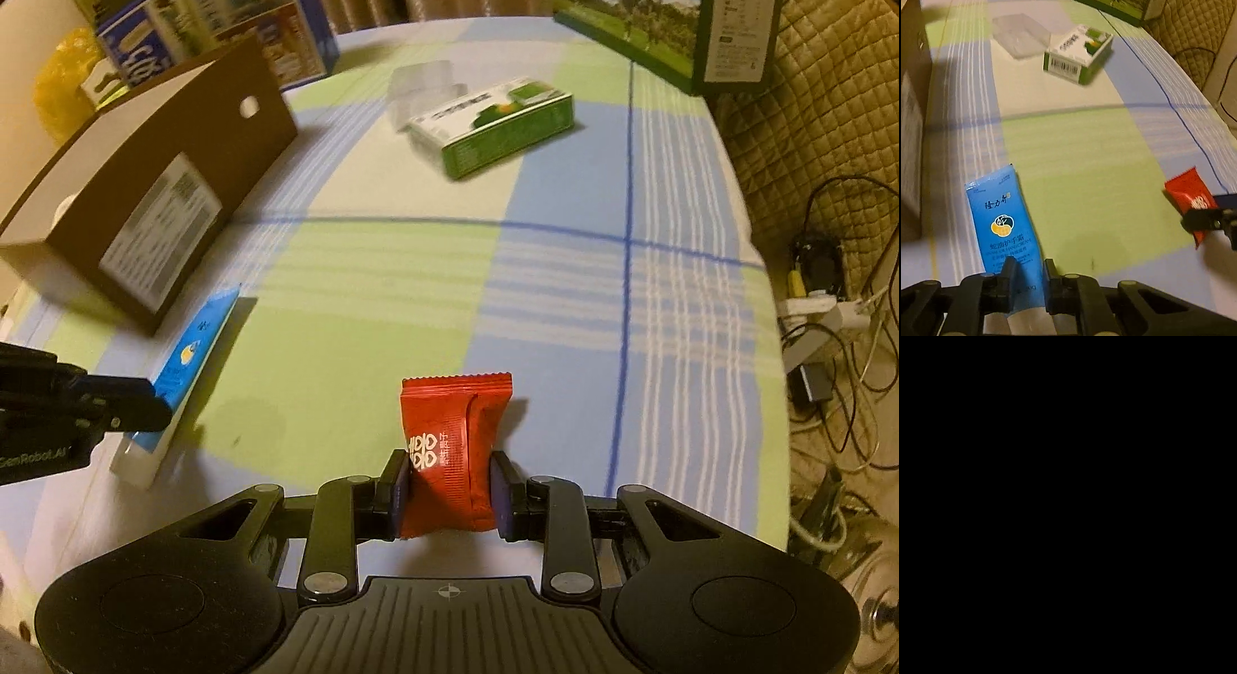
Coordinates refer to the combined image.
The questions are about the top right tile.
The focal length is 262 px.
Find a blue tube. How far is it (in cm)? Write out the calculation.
Pixel: (1002, 224)
Opposite edges: (978, 247), (1034, 233)
Size in pixels = sqrt((1034 - 978)**2 + (247 - 233)**2) = 58 px
Actual size ~ 4.1 cm
Depth = focal length * actual size / size in pixels = 262 * 4.1 / 58 = 18.5 cm
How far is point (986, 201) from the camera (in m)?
0.200
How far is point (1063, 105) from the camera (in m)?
0.271
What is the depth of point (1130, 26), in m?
0.390
